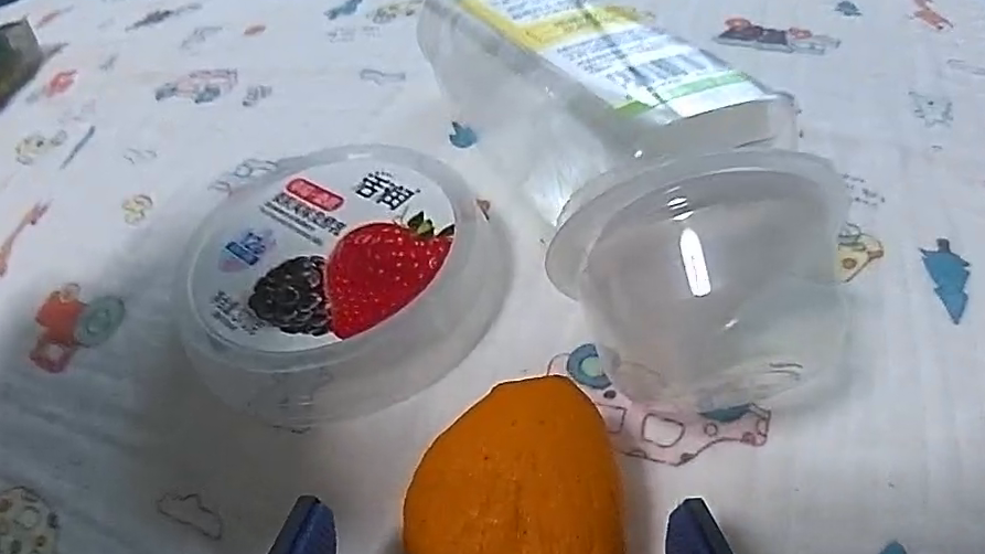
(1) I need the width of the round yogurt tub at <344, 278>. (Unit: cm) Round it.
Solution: about 9 centimeters
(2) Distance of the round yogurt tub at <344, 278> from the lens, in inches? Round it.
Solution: about 7 inches
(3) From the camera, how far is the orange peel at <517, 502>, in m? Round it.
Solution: about 0.12 meters
